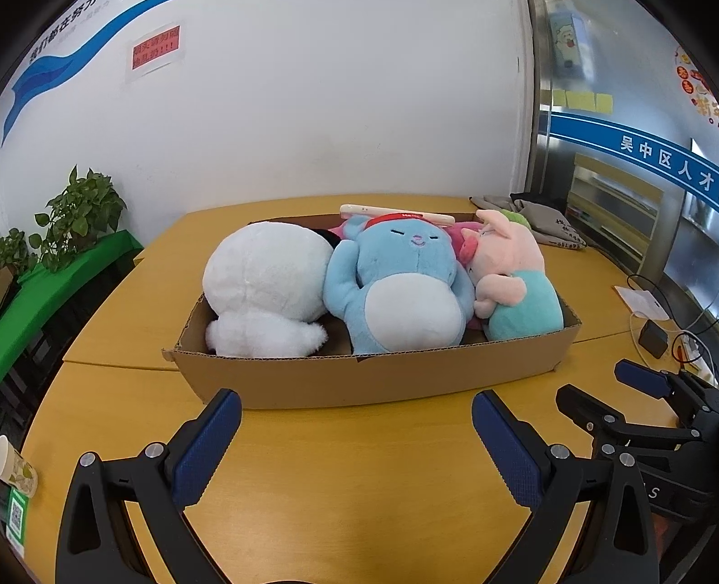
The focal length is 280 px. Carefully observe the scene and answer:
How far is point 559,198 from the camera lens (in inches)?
33.74

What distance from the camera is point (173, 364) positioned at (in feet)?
1.010

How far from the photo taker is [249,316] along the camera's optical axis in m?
0.265

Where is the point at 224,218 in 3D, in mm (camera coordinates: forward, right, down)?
(803, -428, -241)

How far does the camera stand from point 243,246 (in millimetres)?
270

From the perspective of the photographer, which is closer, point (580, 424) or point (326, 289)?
point (580, 424)

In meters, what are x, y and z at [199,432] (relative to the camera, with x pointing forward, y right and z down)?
(0.073, -0.053, 0.045)

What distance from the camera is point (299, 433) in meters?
0.244

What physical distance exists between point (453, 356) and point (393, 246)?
123 mm

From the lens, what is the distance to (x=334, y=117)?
810 mm

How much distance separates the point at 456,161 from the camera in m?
0.923

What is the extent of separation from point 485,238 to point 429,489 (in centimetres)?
27.2

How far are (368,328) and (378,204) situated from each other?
0.670m

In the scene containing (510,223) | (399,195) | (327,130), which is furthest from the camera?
(399,195)

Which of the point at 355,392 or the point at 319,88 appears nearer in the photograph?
the point at 355,392

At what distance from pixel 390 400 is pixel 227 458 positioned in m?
0.176

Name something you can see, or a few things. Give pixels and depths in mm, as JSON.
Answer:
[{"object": "pig plush", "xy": [515, 287], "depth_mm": 264}, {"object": "round plush", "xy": [266, 287], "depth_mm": 263}, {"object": "bear-like plush", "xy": [402, 287], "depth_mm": 265}, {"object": "cardboard box", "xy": [370, 375], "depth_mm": 237}]

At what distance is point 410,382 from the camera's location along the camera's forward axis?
0.252 m
